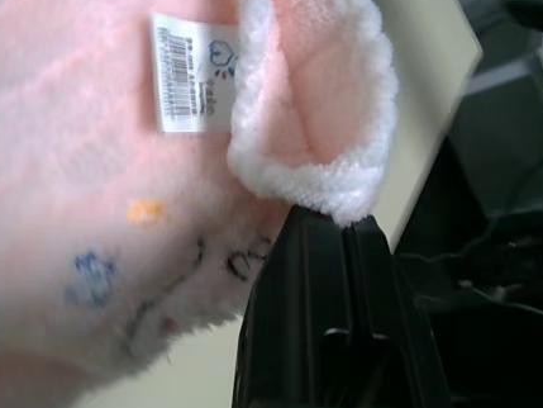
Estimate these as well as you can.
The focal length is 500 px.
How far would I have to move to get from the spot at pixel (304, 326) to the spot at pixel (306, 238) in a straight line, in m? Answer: 0.022 metres
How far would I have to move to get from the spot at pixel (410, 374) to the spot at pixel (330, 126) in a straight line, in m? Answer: 0.072 metres
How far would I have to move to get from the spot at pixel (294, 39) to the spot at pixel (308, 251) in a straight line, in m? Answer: 0.071 metres
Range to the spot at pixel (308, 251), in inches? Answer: 4.0 inches
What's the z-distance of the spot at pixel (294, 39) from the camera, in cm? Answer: 14.3 centimetres
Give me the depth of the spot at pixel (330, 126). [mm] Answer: 135 millimetres
